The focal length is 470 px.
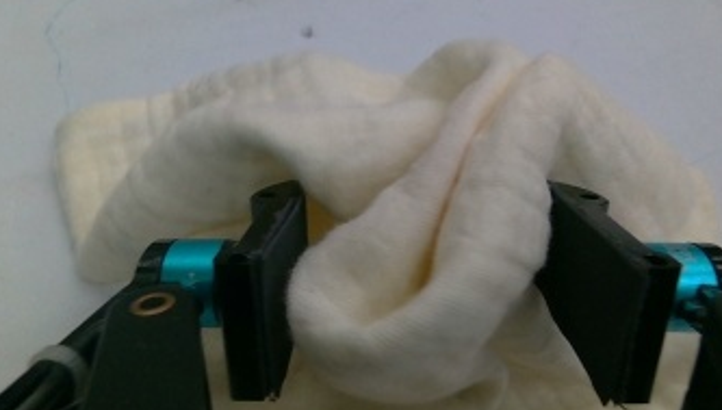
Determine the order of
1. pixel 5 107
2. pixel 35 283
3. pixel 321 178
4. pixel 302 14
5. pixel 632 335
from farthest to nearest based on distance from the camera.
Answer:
pixel 302 14
pixel 5 107
pixel 35 283
pixel 321 178
pixel 632 335

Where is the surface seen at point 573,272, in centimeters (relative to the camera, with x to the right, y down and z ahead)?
(3.8, 1.2, 8.4)

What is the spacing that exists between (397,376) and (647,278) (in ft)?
0.14

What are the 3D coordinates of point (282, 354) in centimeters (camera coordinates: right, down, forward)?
(-1.3, 2.5, 8.1)

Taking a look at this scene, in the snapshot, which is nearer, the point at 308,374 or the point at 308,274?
the point at 308,274

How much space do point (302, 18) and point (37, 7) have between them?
10.5 cm

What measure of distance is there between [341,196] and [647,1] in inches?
8.14

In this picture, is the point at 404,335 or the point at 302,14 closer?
the point at 404,335

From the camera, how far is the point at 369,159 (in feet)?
0.33

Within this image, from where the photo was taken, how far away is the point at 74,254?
0.14 metres

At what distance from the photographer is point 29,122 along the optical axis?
161 millimetres

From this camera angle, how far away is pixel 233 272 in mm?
72

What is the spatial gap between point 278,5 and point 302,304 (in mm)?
157

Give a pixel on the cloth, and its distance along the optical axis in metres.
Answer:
[406, 152], 0.100 metres

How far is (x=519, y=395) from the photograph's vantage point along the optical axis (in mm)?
100

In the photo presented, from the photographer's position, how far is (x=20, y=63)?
0.17 metres

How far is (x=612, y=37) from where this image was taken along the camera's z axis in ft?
0.66

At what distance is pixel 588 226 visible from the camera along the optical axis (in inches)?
3.14
